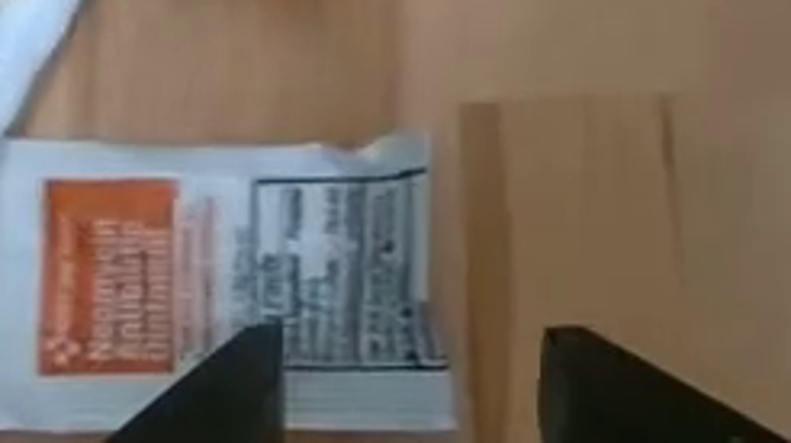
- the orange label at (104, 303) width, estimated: 1.4 cm
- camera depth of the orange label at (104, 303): 11.3 cm
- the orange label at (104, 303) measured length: 2.1 cm
